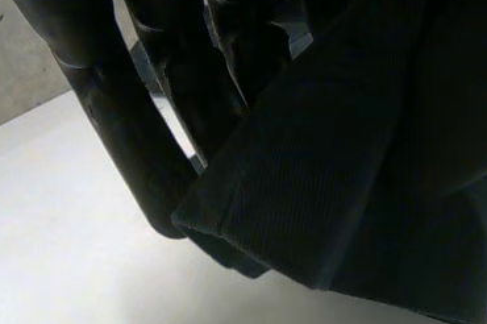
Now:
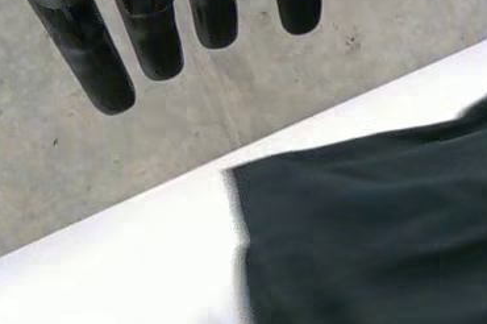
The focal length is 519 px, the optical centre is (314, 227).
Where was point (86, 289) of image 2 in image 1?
[60, 166]
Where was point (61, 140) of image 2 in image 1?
[7, 16]
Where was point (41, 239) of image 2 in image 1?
[0, 126]
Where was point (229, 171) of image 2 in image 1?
hidden
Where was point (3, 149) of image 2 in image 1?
out of view
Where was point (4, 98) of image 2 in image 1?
out of view
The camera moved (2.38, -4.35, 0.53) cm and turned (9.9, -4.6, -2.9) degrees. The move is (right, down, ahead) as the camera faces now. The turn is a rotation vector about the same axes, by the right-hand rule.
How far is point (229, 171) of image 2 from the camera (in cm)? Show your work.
Same point in image 1: hidden, so can't triangulate
Depth by eye: about 65.3 cm
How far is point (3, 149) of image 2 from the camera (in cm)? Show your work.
Same point in image 1: out of view, so can't triangulate
Depth by eye: about 60.2 cm
